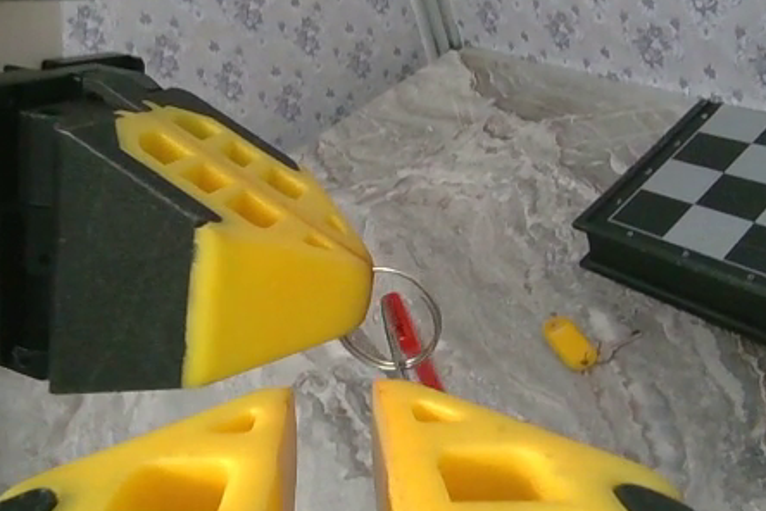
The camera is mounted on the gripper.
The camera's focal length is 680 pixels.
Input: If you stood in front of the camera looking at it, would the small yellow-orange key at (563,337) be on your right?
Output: no
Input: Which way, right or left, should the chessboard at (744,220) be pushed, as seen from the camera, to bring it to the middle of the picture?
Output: left
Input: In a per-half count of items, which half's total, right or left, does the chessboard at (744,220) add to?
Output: right
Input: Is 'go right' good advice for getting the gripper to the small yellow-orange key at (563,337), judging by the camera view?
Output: yes
